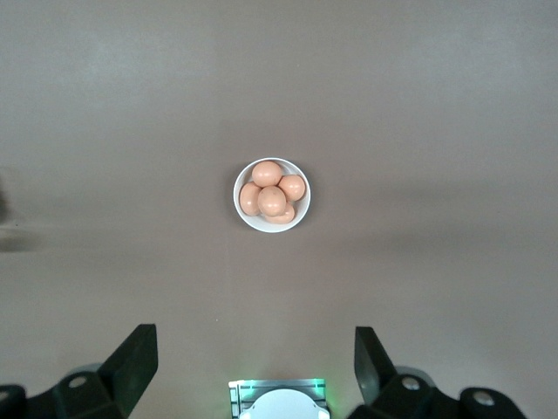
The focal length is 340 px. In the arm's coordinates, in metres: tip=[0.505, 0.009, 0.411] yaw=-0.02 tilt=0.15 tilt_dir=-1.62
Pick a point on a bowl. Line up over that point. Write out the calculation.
Bowl: pixel (271, 195)
Going straight down, the gripper lands at: (272, 186)
Gap right in the image ≈ -0.002 m
Gap up in the image ≈ -0.012 m
Image right, in the arm's axes = (cos(yaw), sin(yaw)) = (cos(-0.02), sin(-0.02)) = (1.000, -0.020)
Image up, in the arm's axes = (-sin(yaw), cos(yaw)) = (0.020, 1.000)
Move = gap right × image right + gap up × image up = -0.002 × (1.000, -0.020) + (-0.012) × (0.020, 1.000) = (-0.002, -0.012) m
Goal = tip + move = (0.505, 0.009) + (-0.002, -0.012) = (0.503, -0.003) m
Length of the move = √((-0.002)² + (-0.012)²) = 0.012 m
Lined up already (within 0.02 m)? 0.012 < 0.02, so yes
